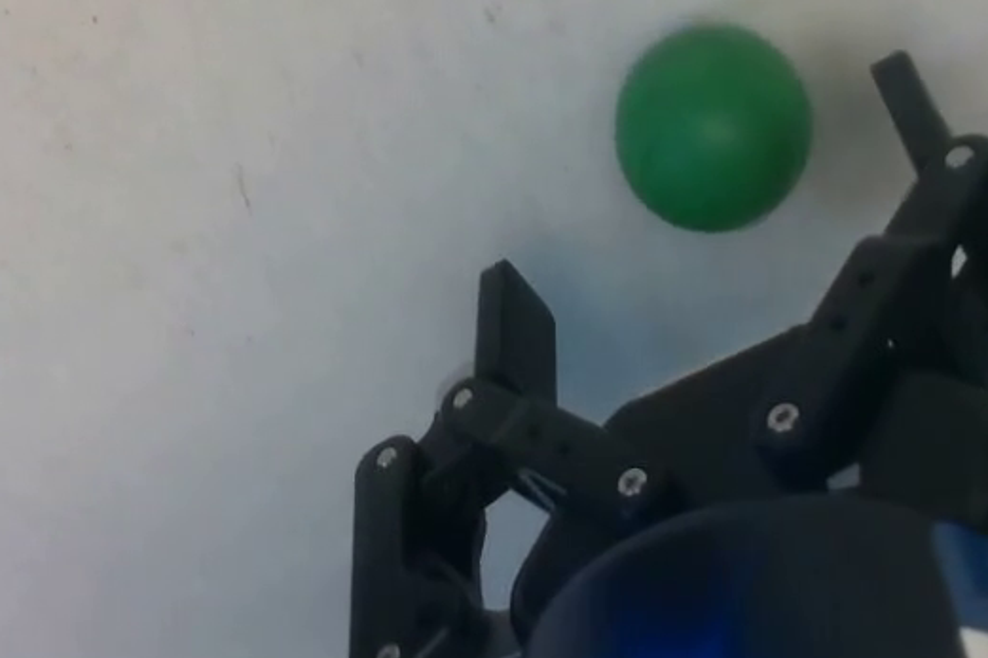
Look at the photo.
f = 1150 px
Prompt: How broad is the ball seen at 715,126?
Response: 4.2 cm

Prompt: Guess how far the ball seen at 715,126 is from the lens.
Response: 23.3 cm

